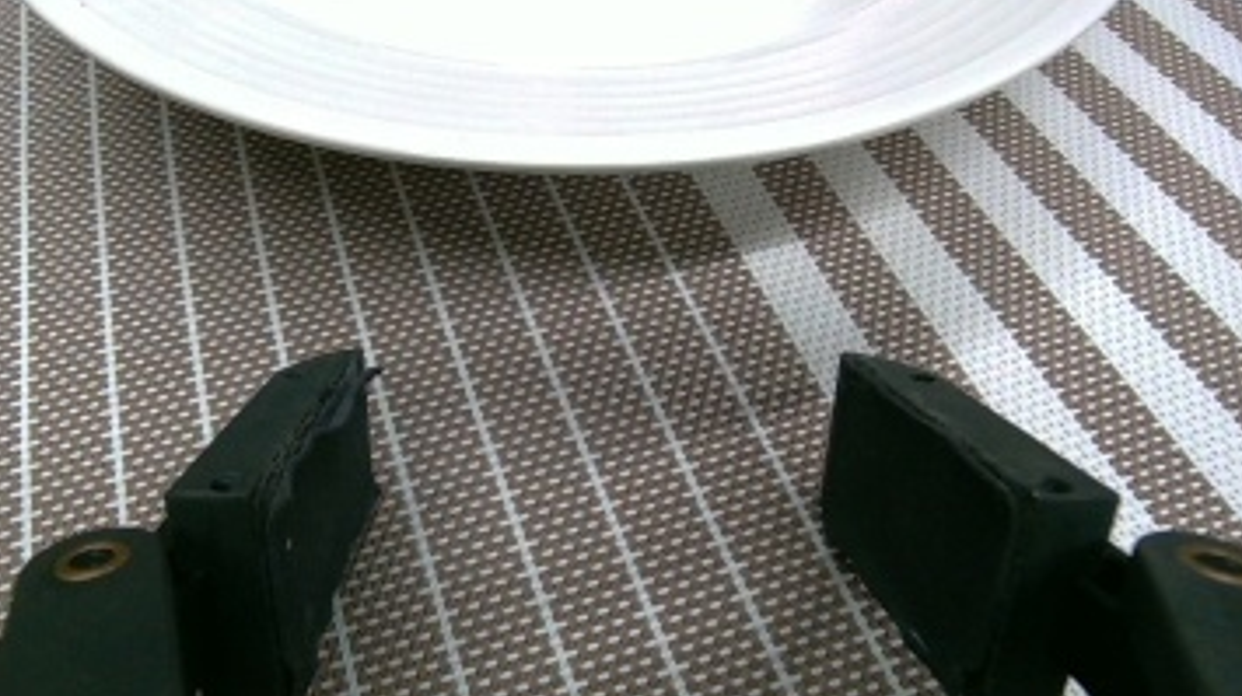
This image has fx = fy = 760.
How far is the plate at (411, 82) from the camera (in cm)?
10.0
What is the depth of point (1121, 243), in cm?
12.9
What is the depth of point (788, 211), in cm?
13.3
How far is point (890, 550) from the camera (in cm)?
8.0
